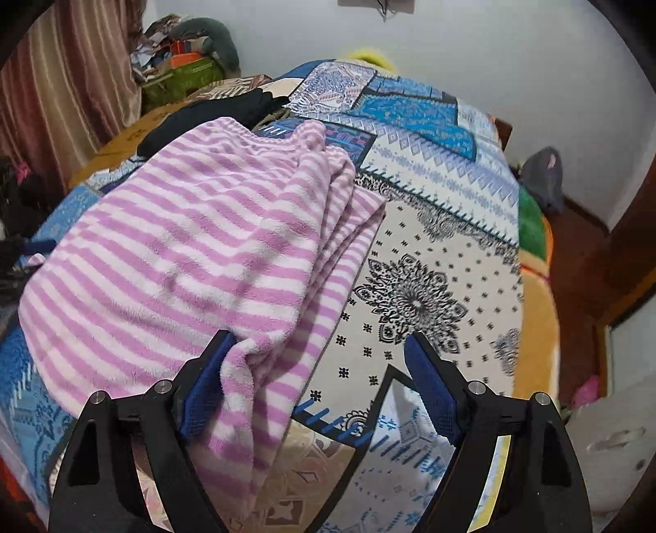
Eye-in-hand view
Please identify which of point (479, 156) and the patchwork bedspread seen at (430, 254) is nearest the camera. Should be the patchwork bedspread seen at (430, 254).
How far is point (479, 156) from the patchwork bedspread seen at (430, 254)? ~220 mm
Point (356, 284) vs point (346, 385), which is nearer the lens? Point (346, 385) is the nearer one.
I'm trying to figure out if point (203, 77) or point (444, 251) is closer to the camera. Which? Point (444, 251), I think.
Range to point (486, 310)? Depth: 203 mm.
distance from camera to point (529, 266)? The depth is 238 mm.
